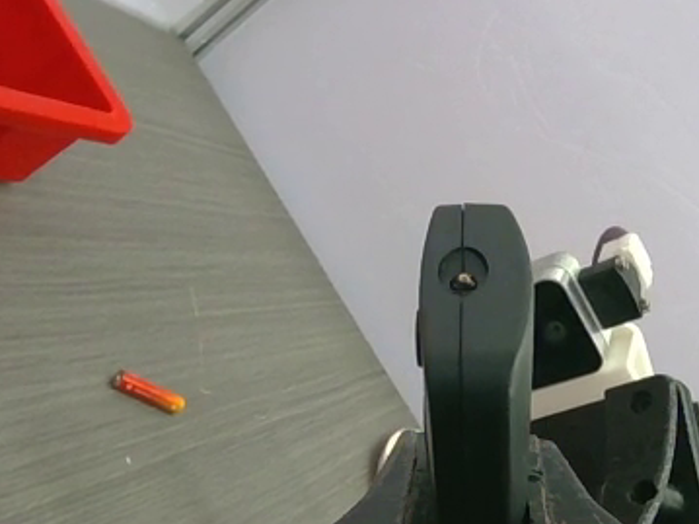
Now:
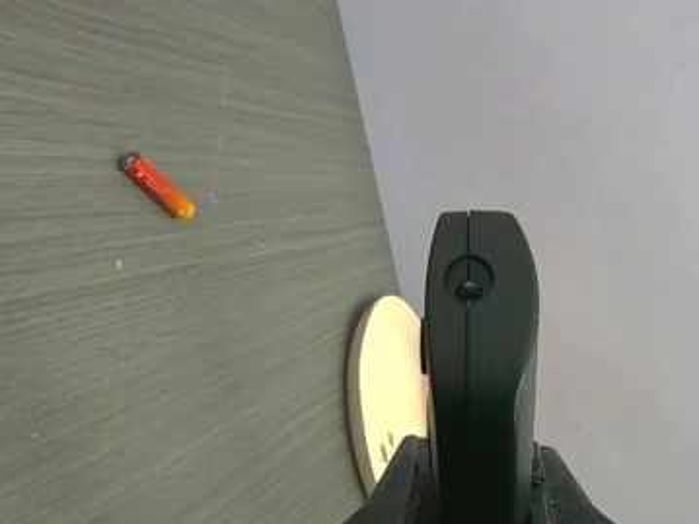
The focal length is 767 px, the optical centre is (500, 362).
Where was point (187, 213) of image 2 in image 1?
[180, 406]
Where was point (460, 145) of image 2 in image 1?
hidden
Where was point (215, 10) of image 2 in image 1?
[172, 249]
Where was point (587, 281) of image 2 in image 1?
hidden
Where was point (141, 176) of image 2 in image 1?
[130, 387]
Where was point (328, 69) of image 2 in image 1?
[292, 263]
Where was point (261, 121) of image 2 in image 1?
[236, 320]
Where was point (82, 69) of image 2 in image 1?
[64, 322]
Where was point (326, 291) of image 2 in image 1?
[337, 441]
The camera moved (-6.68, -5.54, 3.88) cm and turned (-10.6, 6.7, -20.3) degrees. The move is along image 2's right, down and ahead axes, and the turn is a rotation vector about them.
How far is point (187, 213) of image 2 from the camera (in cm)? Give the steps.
Match in image 1: (180, 406)
Lens distortion: small
Corrected for the turn = (180, 406) rotated by (10.6, -6.7, 20.3) degrees = (93, 124)
Shift in x = 93 - 187 = -94 px
Pixels from centre = 93 - 500 = -407 px
Depth = (focal length × move right - pixels from centre × move ahead) / shift = (767 × (-6.68) - (-407) × 3.88) / (-94) = (-5123.56 - (-1579.16)) / (-94) = -3544.4 / (-94) = 37.7 cm
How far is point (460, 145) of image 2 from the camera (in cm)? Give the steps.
Match in image 1: hidden, so can't triangulate
Estimated depth ≈ 70.3 cm
